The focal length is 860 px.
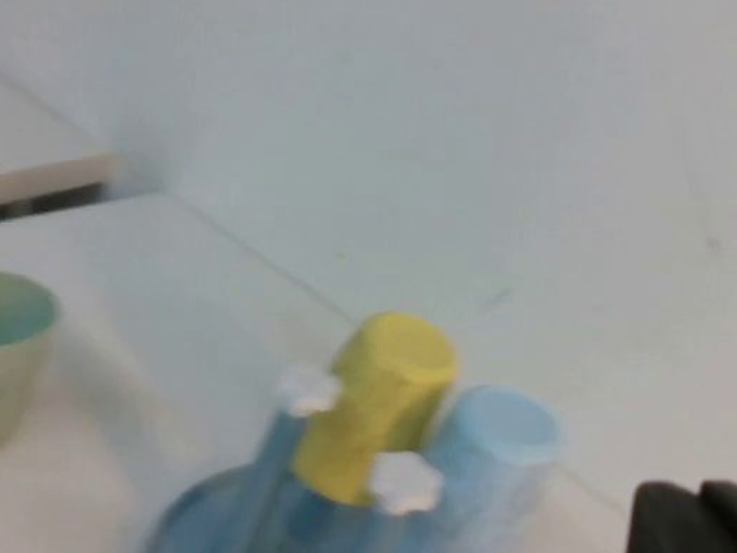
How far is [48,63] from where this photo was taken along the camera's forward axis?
0.898m

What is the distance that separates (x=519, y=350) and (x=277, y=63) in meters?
0.311

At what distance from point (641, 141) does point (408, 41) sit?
0.189 meters

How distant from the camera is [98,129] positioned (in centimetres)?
87.9

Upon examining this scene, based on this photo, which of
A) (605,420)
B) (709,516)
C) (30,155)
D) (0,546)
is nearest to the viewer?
(709,516)

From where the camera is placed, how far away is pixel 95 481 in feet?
1.590

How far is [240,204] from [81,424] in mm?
308

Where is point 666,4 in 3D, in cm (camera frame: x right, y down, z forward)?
(18.0, -16.4, 53.6)

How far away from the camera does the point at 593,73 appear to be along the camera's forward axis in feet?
1.880

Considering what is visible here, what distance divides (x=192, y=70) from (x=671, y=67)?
1.391 ft

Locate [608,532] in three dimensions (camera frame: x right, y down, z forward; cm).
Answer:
(16.2, 17.3, 58.1)

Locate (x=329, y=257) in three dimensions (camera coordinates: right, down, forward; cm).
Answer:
(-3.4, -1.6, 73.8)

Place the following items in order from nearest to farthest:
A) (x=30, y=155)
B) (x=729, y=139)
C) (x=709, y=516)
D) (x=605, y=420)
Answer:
1. (x=709, y=516)
2. (x=729, y=139)
3. (x=605, y=420)
4. (x=30, y=155)

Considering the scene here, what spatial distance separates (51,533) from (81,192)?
1.652 ft

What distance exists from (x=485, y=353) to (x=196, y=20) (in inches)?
15.22

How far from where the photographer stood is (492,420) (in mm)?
407

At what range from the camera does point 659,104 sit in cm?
55.2

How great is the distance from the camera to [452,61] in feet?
2.071

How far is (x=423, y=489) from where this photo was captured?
357mm

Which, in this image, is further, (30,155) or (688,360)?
(30,155)

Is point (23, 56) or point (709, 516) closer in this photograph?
point (709, 516)

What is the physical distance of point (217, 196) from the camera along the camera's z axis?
0.798 meters

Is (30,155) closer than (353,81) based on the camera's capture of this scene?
No
